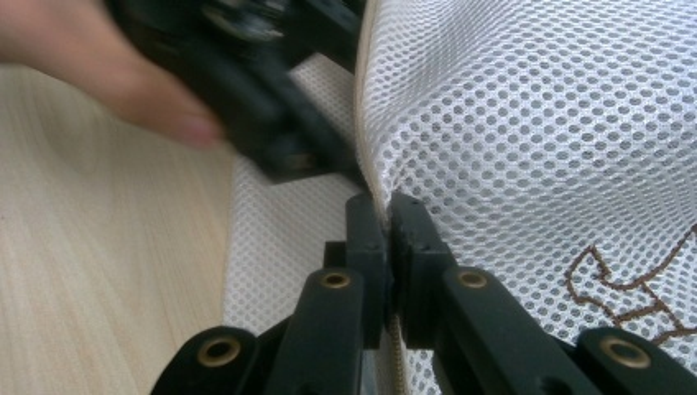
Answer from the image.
- depth of the spot at pixel <668, 329>: 6.2 inches.
- viewer distance to the spot at pixel <30, 297>: 6.6 inches.
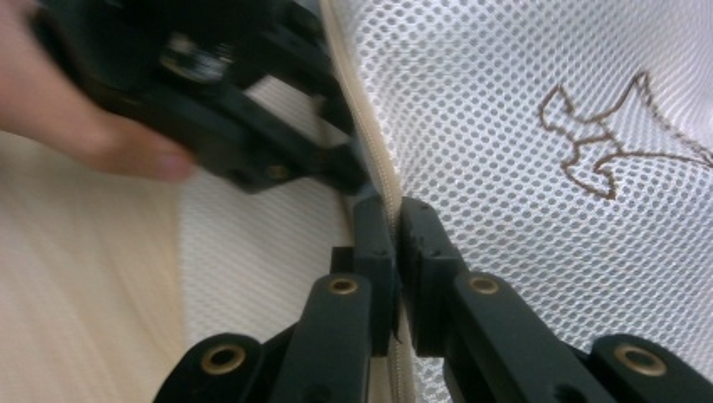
- depth of the spot at pixel <533, 251>: 5.1 inches.
- viewer distance to the spot at pixel <653, 247>: 5.6 inches.
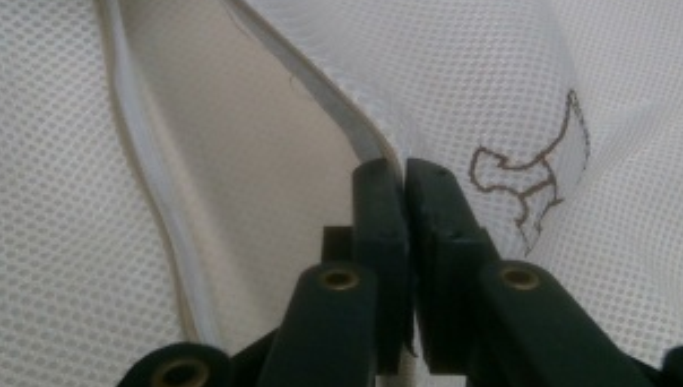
- depth of the spot at pixel <663, 198>: 9.2 inches.
- viewer distance to the spot at pixel <672, 170>: 9.4 inches.
